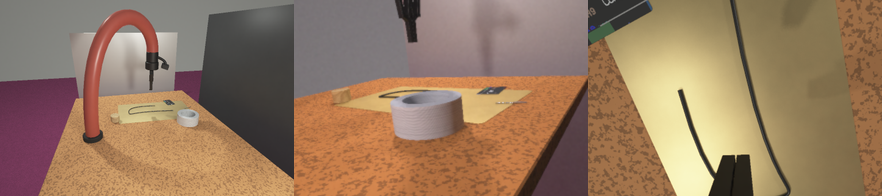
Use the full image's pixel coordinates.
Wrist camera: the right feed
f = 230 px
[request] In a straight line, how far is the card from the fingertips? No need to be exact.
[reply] approximately 23 centimetres
